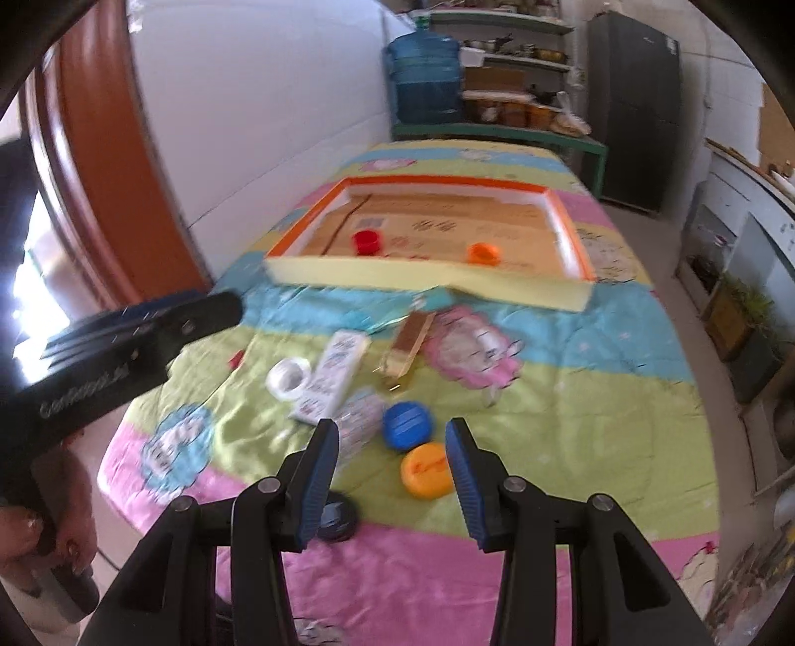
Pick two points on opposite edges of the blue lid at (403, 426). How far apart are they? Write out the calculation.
True size: about 3.0 cm
Edge pixels: (382, 426), (433, 426)
Size in pixels = 433 - 382 = 51 px
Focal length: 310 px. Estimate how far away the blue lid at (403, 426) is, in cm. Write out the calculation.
Distance from the camera = focal length * true size / size in pixels = 310 * 3.0 / 51 = 18.2 cm
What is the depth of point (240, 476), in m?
0.169
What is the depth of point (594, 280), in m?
0.207
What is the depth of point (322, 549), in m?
0.137
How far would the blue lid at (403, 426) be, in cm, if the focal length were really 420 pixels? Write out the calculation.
Distance from the camera = focal length * true size / size in pixels = 420 * 3.0 / 51 = 24.7 cm
